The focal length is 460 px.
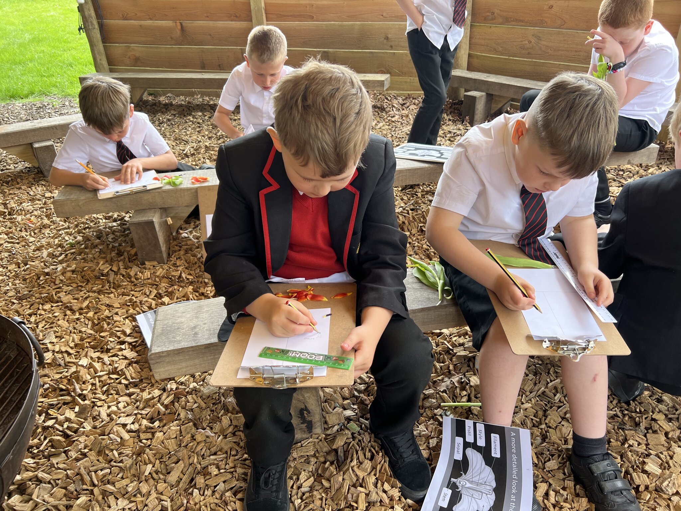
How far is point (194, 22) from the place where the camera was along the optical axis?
4586mm

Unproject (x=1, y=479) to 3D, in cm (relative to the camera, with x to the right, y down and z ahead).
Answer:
(-75, 49, 100)

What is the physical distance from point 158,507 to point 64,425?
1.60ft

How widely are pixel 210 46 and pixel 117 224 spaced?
9.15 feet

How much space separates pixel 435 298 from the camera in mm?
1533

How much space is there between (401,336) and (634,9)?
194 cm

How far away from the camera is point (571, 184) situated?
143 centimetres

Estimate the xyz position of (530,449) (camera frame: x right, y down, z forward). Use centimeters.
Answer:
(54, 55, 129)

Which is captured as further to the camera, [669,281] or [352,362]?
[669,281]

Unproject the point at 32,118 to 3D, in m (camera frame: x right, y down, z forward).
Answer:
(-3.04, -1.36, 4.51)

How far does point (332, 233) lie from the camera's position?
128 cm

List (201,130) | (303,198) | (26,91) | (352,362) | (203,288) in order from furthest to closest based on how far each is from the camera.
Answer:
(26,91) > (201,130) > (203,288) > (303,198) > (352,362)

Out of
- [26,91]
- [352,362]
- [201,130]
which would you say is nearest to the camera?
[352,362]

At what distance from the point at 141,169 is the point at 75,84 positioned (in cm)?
418

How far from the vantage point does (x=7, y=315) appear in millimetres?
2039

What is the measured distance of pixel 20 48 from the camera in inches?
256

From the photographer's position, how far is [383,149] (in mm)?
1263

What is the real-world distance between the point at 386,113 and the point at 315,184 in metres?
3.40

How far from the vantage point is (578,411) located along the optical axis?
1342mm

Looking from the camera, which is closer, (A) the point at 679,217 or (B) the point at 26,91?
(A) the point at 679,217

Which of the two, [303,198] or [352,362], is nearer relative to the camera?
[352,362]

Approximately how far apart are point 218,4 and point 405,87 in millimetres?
2009

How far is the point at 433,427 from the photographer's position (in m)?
1.51
